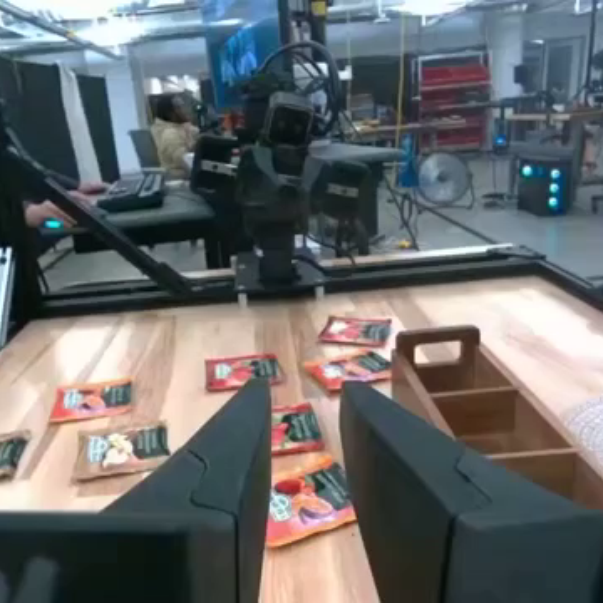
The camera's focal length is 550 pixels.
(1) Forward distance along the gripper's axis, fingertips to the sachet at pixel x=304, y=499 in mm? Leave out the unit.
Solution: 201
(2) In the gripper's own frame, where vertically is the sachet at pixel x=304, y=499 compared with the gripper's line of pointing in mm? Leave out the unit. Positive means up.
Solution: -196
